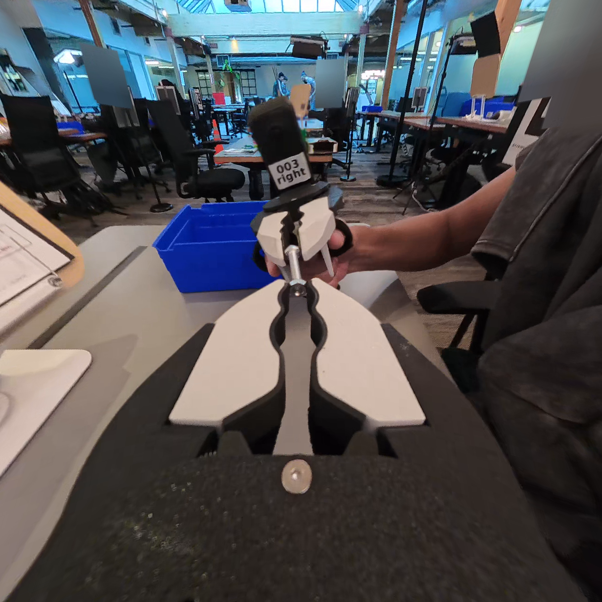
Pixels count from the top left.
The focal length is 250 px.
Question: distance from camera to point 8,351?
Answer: approximately 363 millimetres

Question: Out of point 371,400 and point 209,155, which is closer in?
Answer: point 371,400

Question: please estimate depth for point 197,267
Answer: approximately 434 millimetres

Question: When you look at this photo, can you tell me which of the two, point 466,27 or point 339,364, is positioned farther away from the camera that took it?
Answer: point 466,27

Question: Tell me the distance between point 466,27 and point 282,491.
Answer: approximately 7124 millimetres

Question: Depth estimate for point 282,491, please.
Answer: approximately 47 millimetres

